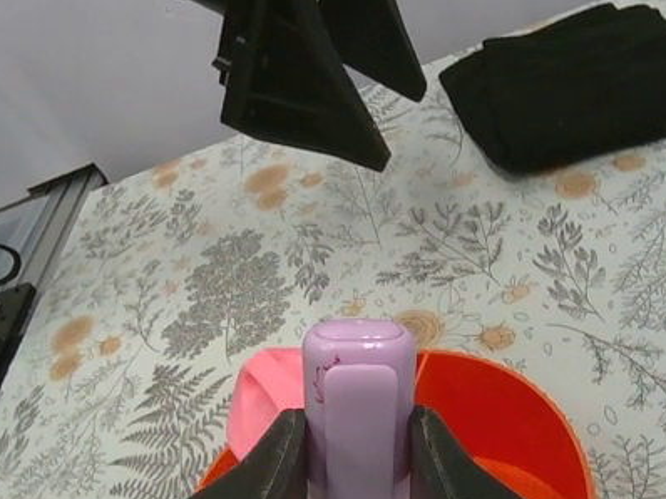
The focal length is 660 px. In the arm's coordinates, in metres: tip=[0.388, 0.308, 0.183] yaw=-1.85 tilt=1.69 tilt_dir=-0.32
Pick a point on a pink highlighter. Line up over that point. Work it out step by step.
Pink highlighter: at (357, 360)
Going straight down, the gripper lands at: (361, 423)
Offset right in the image: about 0.007 m
Offset up in the image: about -0.001 m
Image right, in the arm's axes = (cos(yaw), sin(yaw)) = (cos(-1.85), sin(-1.85)) = (-0.276, -0.961)
Image up, in the arm's axes = (-sin(yaw), cos(yaw)) = (0.961, -0.276)
Move = offset right * image right + offset up * image up = 0.007 * (-0.276, -0.961) + (-0.001) * (0.961, -0.276) = (-0.003, -0.006) m
Goal = tip + move = (0.388, 0.308) + (-0.003, -0.006) = (0.385, 0.302) m
Distance to move = sqrt((-0.003)^2 + (-0.006)^2) = 0.007 m
Lined up before the move (within 0.02 m)? 0.007 < 0.02, so yes
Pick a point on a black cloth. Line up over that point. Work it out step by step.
Black cloth: at (609, 79)
Going straight down, the gripper lands at: (361, 423)
Offset right in the image: about 0.149 m
Offset up in the image: about 0.396 m
Image right, in the arm's axes = (cos(yaw), sin(yaw)) = (cos(-1.85), sin(-1.85)) = (-0.276, -0.961)
Image up, in the arm's axes = (-sin(yaw), cos(yaw)) = (0.961, -0.276)
Move = offset right * image right + offset up * image up = 0.149 * (-0.276, -0.961) + 0.396 * (0.961, -0.276) = (0.339, -0.252) m
Goal = tip + move = (0.388, 0.308) + (0.339, -0.252) = (0.727, 0.056) m
Distance to move = sqrt(0.339^2 + (-0.252)^2) = 0.422 m
Lined up before the move (within 0.02 m)? 0.422 >= 0.02, so no
